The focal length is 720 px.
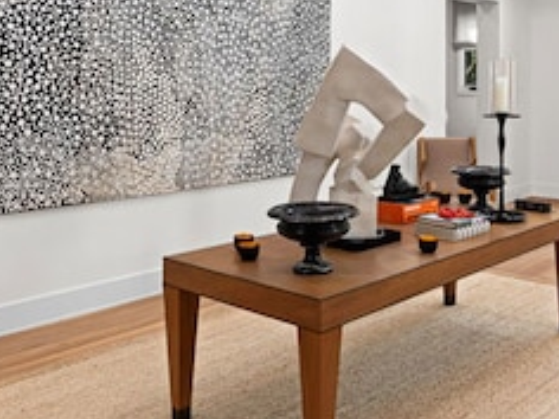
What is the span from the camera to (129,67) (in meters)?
4.06

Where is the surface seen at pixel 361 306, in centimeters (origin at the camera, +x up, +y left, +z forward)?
(-29, -26, 227)

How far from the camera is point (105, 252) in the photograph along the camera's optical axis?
420cm

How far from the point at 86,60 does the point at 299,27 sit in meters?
1.65

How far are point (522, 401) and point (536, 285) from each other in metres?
1.68

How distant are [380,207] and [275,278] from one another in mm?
1060

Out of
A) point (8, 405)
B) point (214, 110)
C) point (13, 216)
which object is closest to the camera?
point (8, 405)

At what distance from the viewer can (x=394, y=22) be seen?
18.9 ft

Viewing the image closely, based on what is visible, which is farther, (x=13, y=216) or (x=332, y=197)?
(x=13, y=216)

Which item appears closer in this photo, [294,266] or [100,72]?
[294,266]

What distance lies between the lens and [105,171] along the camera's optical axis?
408 cm

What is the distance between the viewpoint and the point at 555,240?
3263 mm

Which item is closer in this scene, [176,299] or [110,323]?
[176,299]

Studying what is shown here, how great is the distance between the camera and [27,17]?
3.62 meters

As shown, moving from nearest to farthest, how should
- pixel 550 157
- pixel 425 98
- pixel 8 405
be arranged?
1. pixel 8 405
2. pixel 425 98
3. pixel 550 157

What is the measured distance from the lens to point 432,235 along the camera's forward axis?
9.43 feet

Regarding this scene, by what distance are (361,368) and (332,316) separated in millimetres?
1063

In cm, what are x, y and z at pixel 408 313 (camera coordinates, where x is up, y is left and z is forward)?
(-53, -69, 384)

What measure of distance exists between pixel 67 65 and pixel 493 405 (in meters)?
2.64

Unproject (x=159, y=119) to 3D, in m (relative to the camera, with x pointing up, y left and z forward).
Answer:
(0.55, 0.69, 4.28)

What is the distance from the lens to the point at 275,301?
2.30 meters

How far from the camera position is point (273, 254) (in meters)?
2.73

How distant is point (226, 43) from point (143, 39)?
611 millimetres
